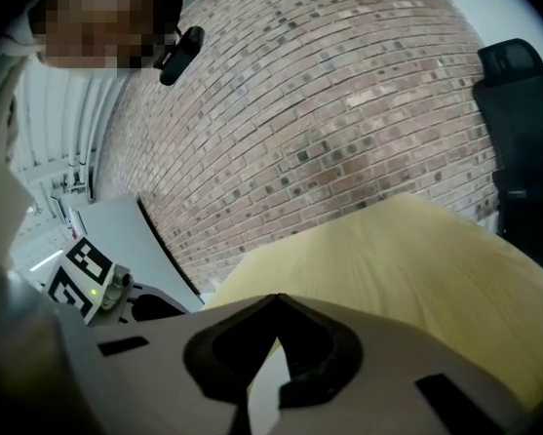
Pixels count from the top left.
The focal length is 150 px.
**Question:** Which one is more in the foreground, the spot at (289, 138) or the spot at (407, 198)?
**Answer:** the spot at (407, 198)

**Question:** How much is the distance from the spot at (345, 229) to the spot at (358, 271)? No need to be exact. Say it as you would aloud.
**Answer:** seventeen centimetres

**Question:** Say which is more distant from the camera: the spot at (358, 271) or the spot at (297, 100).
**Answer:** the spot at (297, 100)

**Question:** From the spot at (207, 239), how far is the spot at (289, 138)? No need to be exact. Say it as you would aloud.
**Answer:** eighty-one centimetres

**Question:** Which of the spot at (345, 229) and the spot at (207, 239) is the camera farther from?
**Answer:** the spot at (207, 239)

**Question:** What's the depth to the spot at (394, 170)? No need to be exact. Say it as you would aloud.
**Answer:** forty-eight centimetres

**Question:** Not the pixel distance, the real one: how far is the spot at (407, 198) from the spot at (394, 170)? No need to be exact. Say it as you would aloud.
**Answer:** twenty-six centimetres

